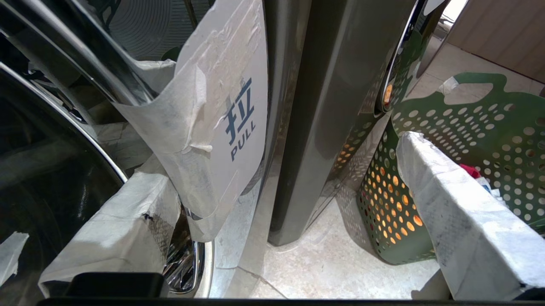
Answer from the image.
real distance pixel (386, 258) to pixel (343, 50) (mm)	571
straight-line distance pixel (288, 15) to pixel (330, 204) (mm)	620
nearer of pixel (343, 50) and pixel (426, 273)	pixel (343, 50)
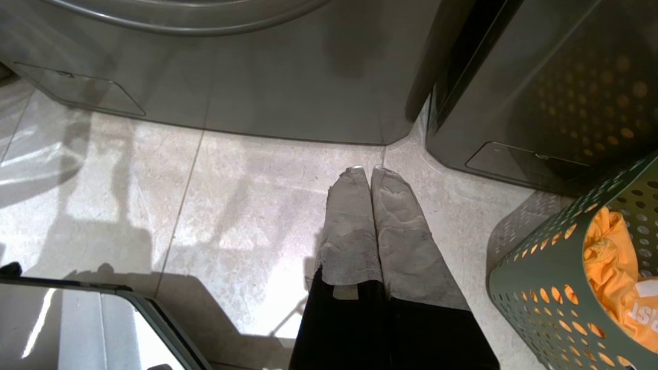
real distance pixel (59, 178) to pixel (573, 72) (mm)	798
straight-line distance pixel (250, 315) to pixel (260, 99) (mm)	344
nearer of pixel (282, 303) and pixel (185, 345)	pixel (185, 345)
